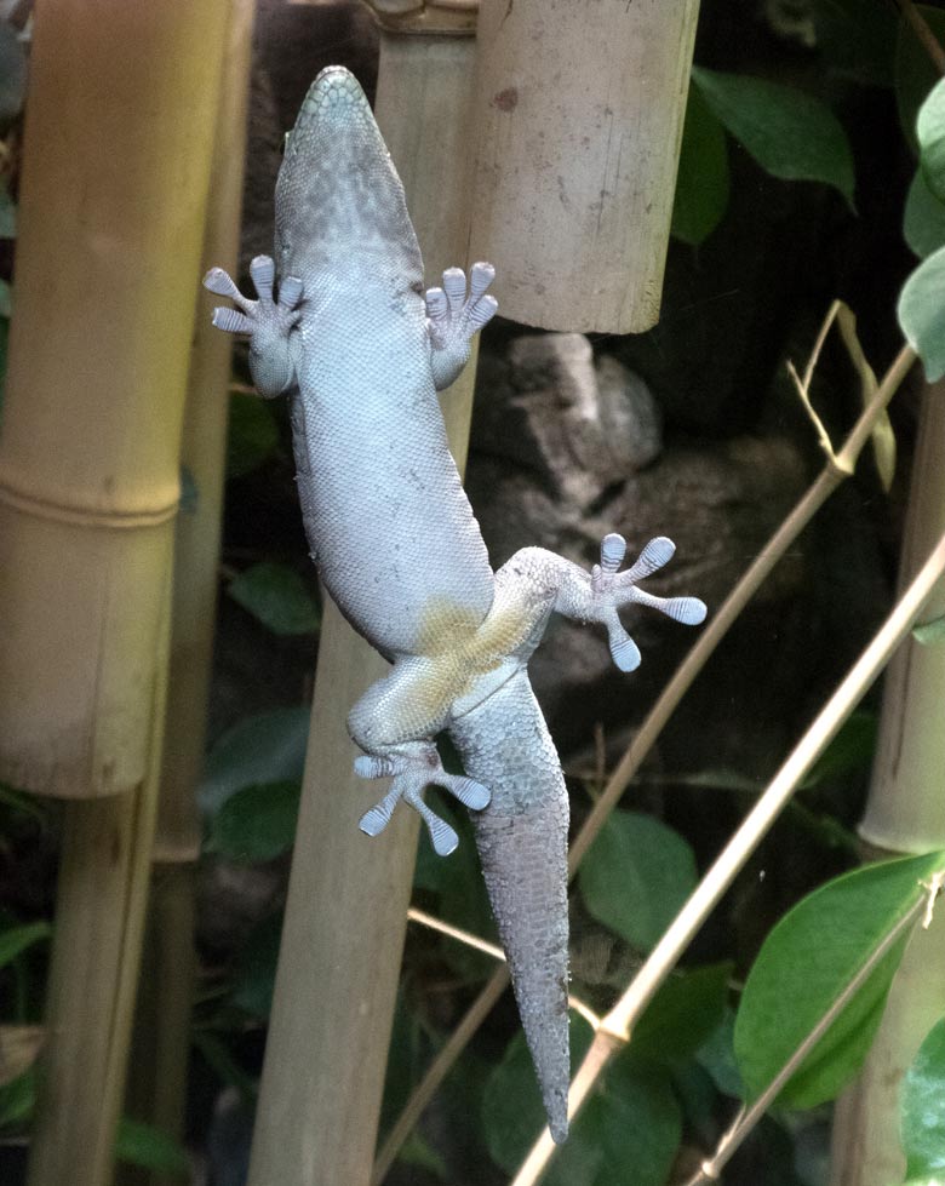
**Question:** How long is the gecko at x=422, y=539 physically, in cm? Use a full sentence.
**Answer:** The true length of the gecko at x=422, y=539, not its pixel size, is 22.0cm.

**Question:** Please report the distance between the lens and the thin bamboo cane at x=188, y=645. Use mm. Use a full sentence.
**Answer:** The estimated depth of the thin bamboo cane at x=188, y=645 from the camera is 598mm.

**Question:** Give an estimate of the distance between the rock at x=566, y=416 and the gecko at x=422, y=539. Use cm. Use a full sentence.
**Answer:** The distance separating the rock at x=566, y=416 and the gecko at x=422, y=539 is roughly 19.4cm.

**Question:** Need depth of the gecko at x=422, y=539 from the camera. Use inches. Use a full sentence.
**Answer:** In camera coordinates, the gecko at x=422, y=539 has a depth of 16.3in.

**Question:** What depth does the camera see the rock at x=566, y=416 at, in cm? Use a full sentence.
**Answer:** The rock at x=566, y=416 sits 60.1cm from the camera.

